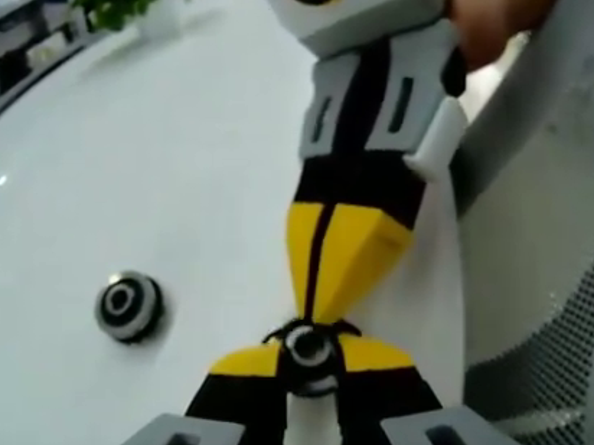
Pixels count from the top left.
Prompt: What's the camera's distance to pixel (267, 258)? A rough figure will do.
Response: 0.18 meters.

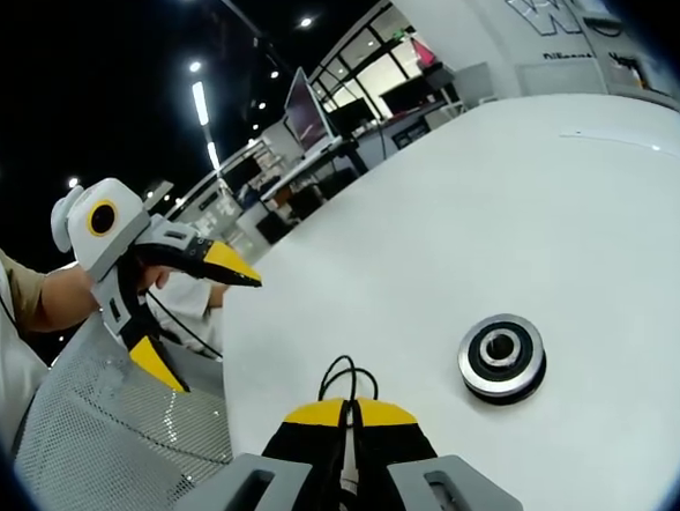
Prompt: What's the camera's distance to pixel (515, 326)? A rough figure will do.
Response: 0.09 meters.

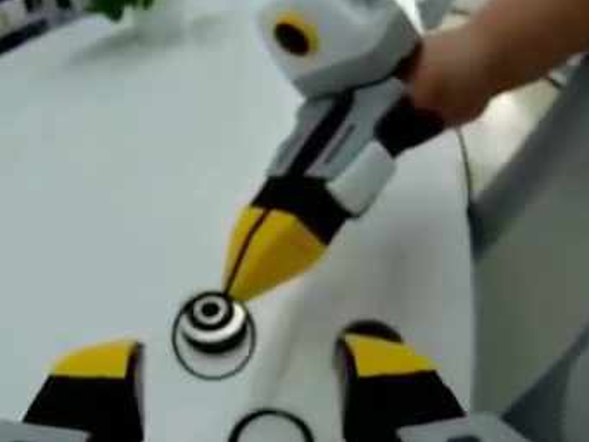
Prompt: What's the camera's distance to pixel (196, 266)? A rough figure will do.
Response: 0.27 meters.

